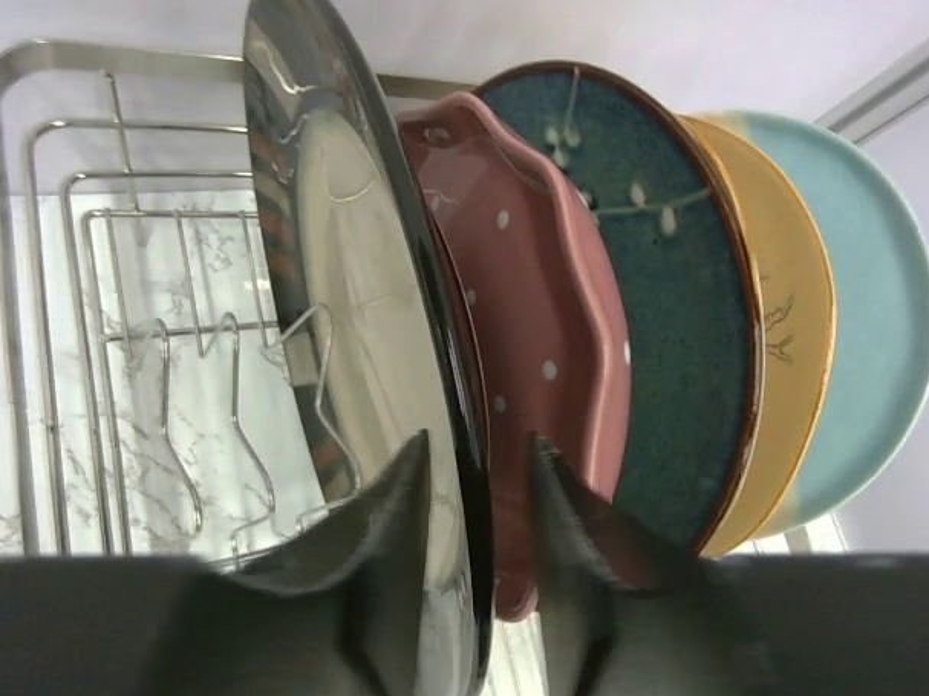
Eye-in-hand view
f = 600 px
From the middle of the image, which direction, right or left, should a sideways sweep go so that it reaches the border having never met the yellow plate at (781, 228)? left
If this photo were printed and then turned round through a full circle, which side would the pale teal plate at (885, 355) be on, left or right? right
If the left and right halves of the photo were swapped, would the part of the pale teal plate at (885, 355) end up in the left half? yes
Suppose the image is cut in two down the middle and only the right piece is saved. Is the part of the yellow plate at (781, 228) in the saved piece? yes
